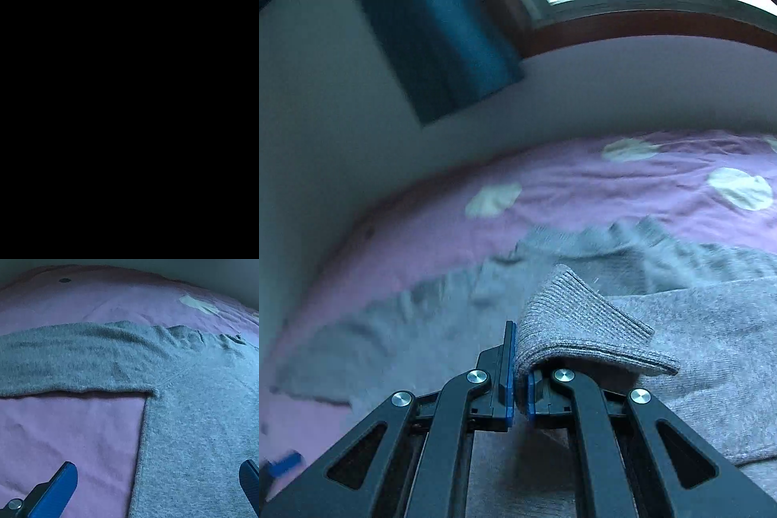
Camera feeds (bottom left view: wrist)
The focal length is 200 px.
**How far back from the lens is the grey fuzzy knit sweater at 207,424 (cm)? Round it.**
I'd estimate 17cm.

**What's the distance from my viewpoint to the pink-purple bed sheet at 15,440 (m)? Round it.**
I'd say 0.14m.

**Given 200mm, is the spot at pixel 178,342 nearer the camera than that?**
no

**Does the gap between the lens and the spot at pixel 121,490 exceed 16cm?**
no

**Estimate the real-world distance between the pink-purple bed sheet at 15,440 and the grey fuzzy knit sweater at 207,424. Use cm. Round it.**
Best guess: 17cm.

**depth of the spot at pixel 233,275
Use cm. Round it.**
54cm or so.

